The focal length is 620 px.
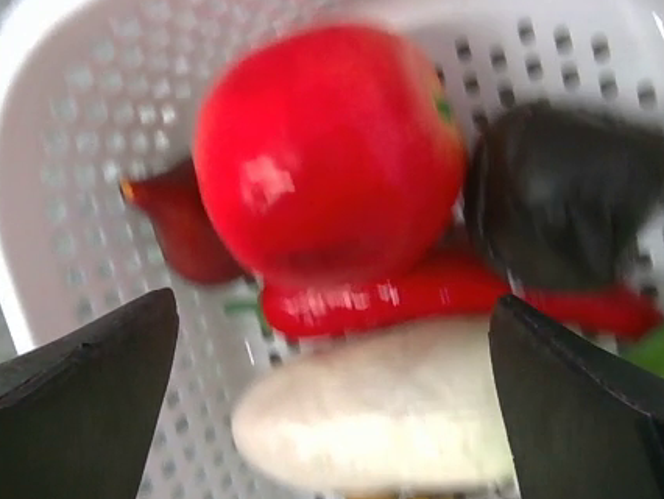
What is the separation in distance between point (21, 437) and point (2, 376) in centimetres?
1.5

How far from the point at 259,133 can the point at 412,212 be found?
46mm

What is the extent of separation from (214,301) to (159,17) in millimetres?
126

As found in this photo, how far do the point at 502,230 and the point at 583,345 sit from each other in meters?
0.071

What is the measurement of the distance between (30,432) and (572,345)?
87 mm

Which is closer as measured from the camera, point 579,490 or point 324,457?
point 579,490

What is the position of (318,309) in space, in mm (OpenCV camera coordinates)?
(-5, 21, 218)

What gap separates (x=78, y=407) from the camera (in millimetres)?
101

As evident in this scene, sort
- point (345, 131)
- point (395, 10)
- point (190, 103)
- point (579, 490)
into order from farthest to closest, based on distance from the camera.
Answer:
point (190, 103) > point (395, 10) > point (345, 131) > point (579, 490)

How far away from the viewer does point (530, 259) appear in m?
0.171

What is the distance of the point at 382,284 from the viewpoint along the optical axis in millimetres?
206

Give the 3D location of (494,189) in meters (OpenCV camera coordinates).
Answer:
(0.046, -0.017, 0.172)

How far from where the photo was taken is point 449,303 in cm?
20.2

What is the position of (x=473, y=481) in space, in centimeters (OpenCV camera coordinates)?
(4.4, 7.3, 19.3)

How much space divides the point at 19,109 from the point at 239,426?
13.1cm

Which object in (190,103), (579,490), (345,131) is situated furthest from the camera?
(190,103)

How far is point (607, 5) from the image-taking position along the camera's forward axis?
187mm

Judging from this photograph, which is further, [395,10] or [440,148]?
[395,10]

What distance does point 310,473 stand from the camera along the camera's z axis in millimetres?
216

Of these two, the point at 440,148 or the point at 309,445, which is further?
the point at 309,445

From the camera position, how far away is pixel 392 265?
182 mm

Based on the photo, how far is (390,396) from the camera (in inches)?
7.80

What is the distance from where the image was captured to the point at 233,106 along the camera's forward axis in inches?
6.56
